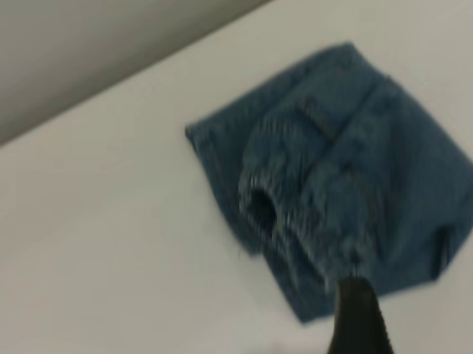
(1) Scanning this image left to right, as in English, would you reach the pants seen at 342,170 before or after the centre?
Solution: After
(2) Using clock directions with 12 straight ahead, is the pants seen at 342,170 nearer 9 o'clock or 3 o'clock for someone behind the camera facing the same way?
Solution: 3 o'clock
